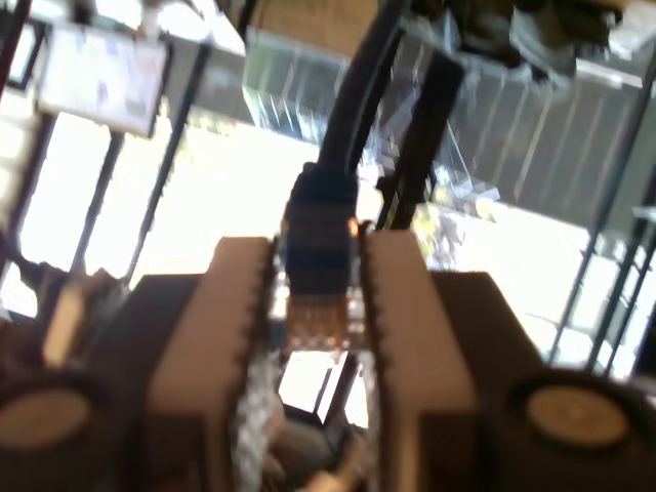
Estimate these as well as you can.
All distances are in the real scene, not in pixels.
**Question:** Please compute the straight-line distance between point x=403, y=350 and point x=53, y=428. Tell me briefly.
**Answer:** Around 4.2 centimeters.

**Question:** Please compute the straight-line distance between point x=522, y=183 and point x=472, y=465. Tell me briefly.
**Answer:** Around 324.8 centimeters.

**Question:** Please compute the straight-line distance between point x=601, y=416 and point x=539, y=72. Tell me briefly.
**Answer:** Around 212.0 centimeters.

